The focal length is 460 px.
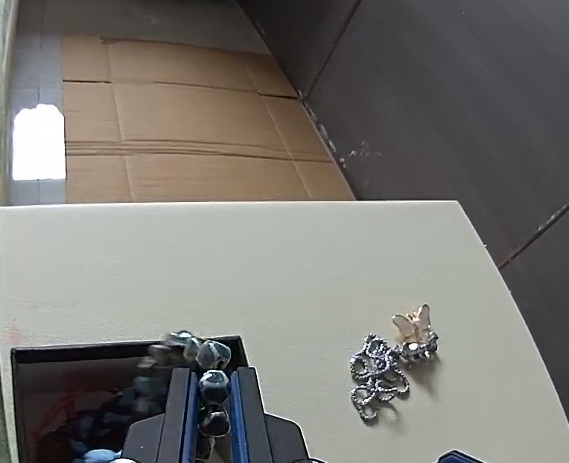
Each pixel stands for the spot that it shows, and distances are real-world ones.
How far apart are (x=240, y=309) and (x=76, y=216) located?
0.404 feet

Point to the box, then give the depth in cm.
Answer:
[88,353], 17.5 cm

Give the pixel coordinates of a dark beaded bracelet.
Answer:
(202, 350)

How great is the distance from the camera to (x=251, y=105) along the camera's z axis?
48.92 inches

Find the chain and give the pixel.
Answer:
[379,386]

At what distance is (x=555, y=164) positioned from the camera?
69.8 centimetres

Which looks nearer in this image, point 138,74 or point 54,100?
point 54,100

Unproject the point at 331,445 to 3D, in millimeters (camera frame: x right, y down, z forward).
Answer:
(32, 129, 258)

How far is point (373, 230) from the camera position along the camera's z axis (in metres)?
0.40

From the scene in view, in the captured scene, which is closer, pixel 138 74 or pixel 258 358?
pixel 258 358

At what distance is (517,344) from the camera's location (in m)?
0.39

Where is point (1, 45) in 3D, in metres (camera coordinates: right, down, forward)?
(-0.290, -0.205, 0.390)

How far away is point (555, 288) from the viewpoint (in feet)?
2.31

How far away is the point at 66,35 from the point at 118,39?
0.513ft

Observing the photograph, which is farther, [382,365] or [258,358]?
[382,365]

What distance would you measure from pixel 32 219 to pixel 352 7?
1.11 m

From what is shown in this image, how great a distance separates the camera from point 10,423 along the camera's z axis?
0.616 feet

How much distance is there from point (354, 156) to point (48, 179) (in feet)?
2.43

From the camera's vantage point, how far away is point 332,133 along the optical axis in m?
1.24

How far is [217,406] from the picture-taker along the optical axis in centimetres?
11.3
